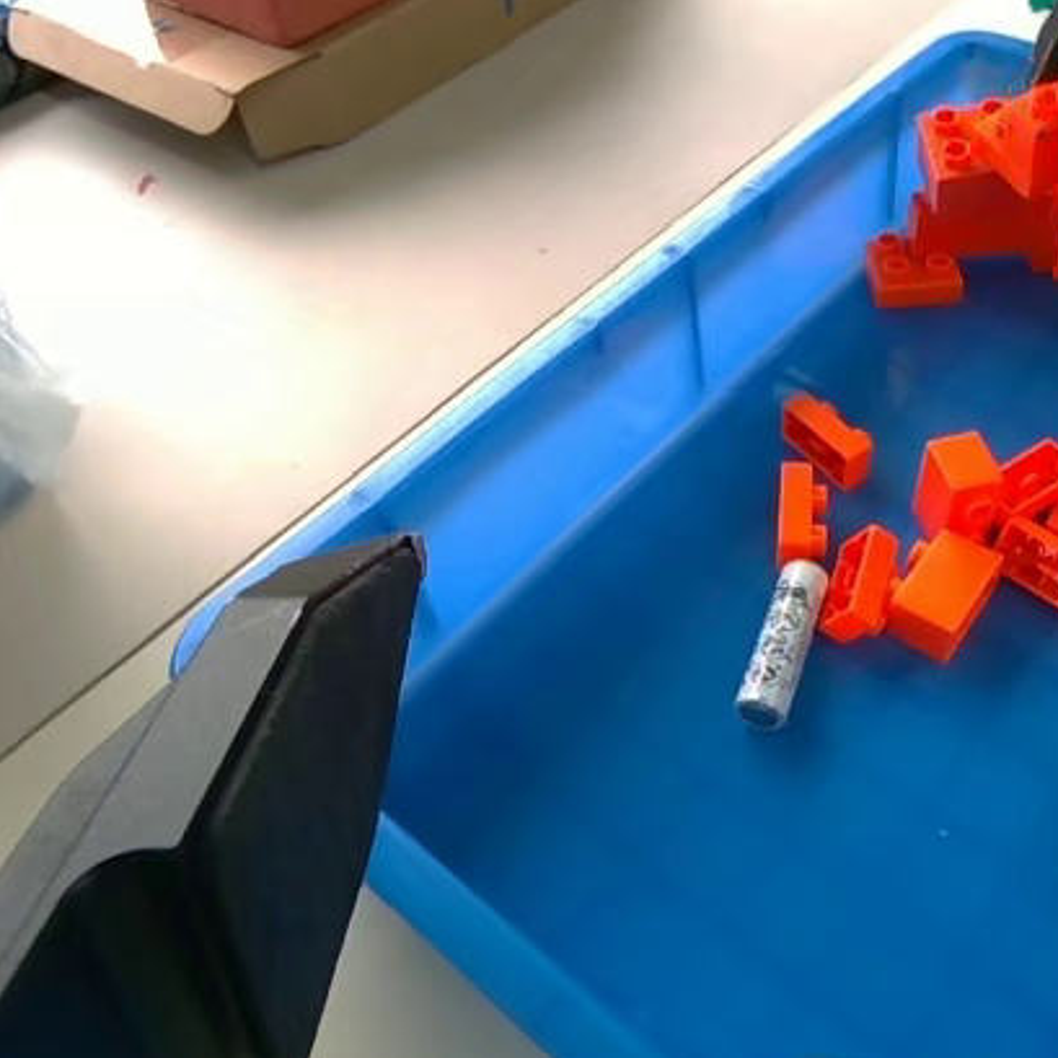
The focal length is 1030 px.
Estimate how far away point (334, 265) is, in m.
0.39
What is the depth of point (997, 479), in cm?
25.8
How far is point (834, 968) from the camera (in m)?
0.21
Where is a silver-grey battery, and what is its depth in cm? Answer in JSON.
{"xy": [792, 616], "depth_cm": 25.1}
